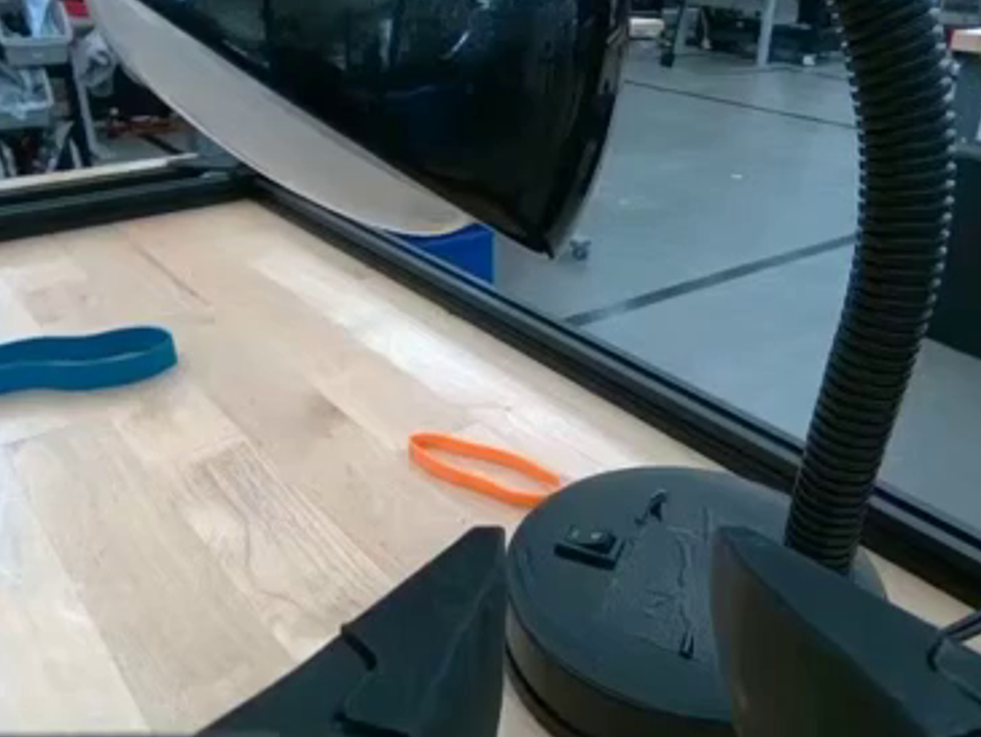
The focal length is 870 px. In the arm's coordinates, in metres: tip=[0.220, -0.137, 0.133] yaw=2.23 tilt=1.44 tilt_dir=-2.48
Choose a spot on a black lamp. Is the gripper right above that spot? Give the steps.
Black lamp: at (388, 55)
Where the gripper would land: below the picture
Error right in the picture ~ -0.035 m
Error up in the picture ~ 0.074 m
Picture right, in the arm's axes = (cos(yaw), sin(yaw)) = (cos(2.23), sin(2.23)) = (-0.612, 0.790)
Picture up, in the arm's axes = (-sin(yaw), cos(yaw)) = (-0.790, -0.612)
Move = error right * picture right + error up * picture up = -0.035 * (-0.612, 0.790) + 0.074 * (-0.790, -0.612) = (-0.037, -0.073) m
Target = tip + move = (0.220, -0.137) + (-0.037, -0.073) = (0.183, -0.210) m
Length of the move = sqrt((-0.037)**2 + (-0.073)**2) = 0.082 m
Lined up (within 0.02 m)? 0.082 >= 0.02, so no
